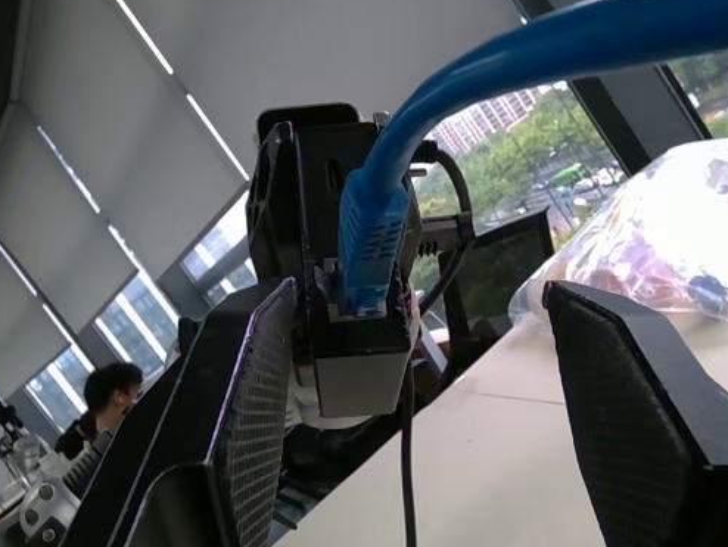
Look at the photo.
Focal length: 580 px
> How long would a straight line from the point at <462, 224> to the blue plug at pixel <364, 242> be? Reply in plain English.
The actual distance between the point at <462, 224> and the blue plug at pixel <364, 242> is close to 14.2 centimeters.
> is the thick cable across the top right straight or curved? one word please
curved
> Which one is more in the foreground, the blue plug at pixel <364, 242> or the point at <355, 146>? Reply in plain English.
Of the point at <355, 146> and the blue plug at pixel <364, 242>, the one nearer the lens is the blue plug at pixel <364, 242>.
> The point at <289, 162> closer than the point at <19, 535>? True or false?
True
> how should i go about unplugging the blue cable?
hold it by the connector, press the release tab if it has one, and pull it straight out rather than tugging on the cord.
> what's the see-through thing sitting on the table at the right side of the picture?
a clear plastic bag
